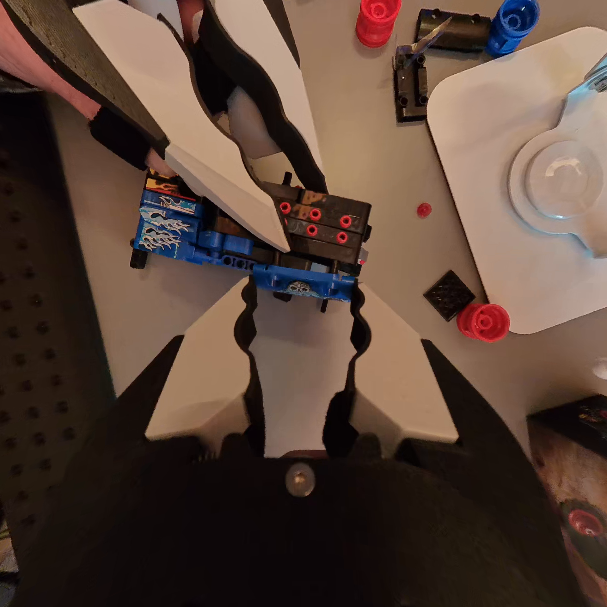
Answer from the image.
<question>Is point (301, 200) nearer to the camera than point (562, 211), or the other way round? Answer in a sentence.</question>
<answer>Pretty sure it's point (301, 200).</answer>
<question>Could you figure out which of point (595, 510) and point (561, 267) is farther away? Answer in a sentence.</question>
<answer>The farther one is point (561, 267).</answer>
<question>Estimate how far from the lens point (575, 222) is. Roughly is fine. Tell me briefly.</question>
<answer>21 cm.</answer>
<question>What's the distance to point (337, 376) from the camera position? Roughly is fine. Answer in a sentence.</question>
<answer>The depth is 22 cm.</answer>
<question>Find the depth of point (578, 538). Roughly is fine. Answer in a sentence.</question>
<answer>It's roughly 19 cm from the lens.</answer>
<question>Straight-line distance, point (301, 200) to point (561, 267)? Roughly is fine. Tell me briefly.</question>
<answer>24 cm</answer>
